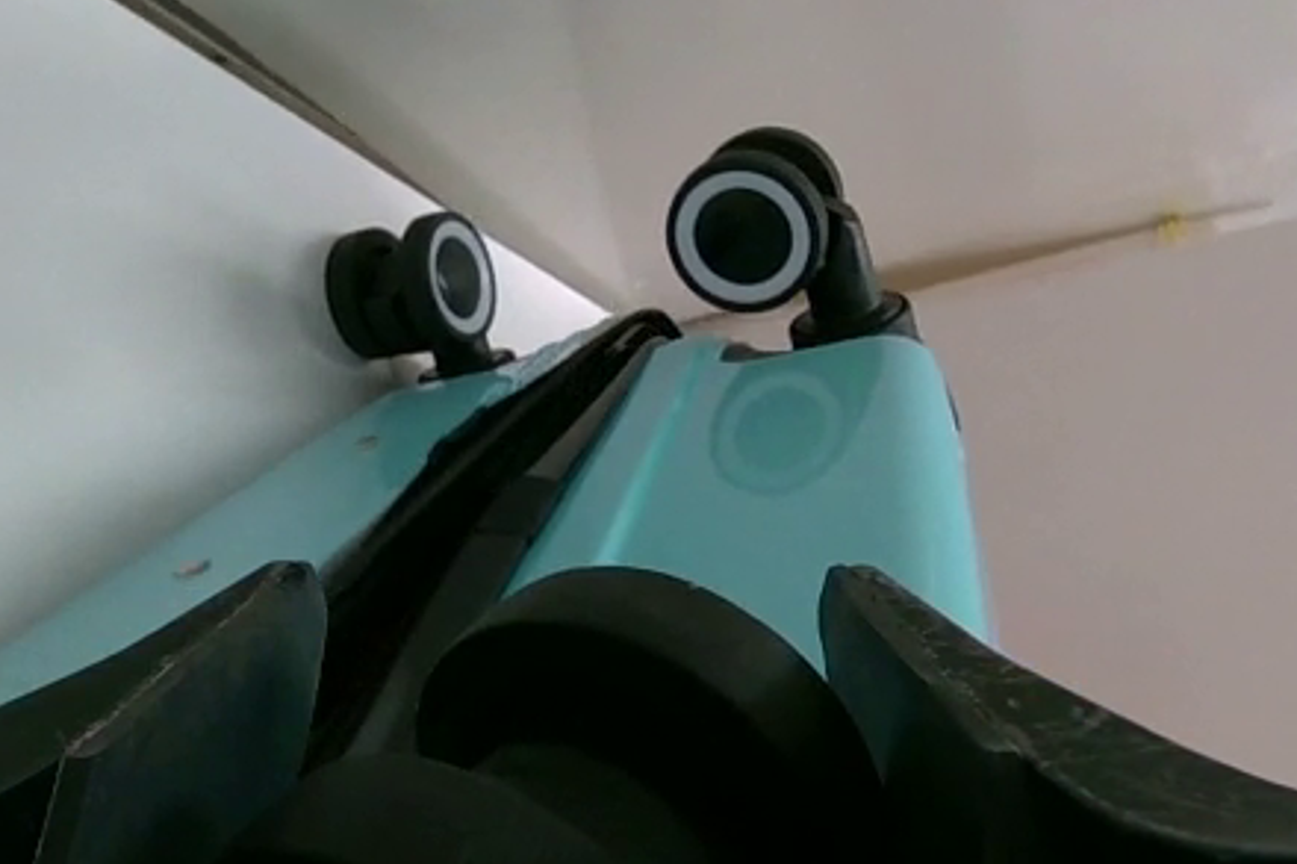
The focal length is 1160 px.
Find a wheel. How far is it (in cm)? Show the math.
Location: (744, 228)
Opposite edges: (691, 287), (803, 174)
Apparent span = sqrt((803 - 691)^2 + (287 - 174)^2) = 159 px
True span ≈ 5.2 cm
Depth = focal length * true span / apparent span = 1160 * 5.2 / 159 = 37.9 cm
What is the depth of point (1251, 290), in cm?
73.8
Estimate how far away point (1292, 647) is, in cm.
70.5
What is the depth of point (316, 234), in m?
0.467
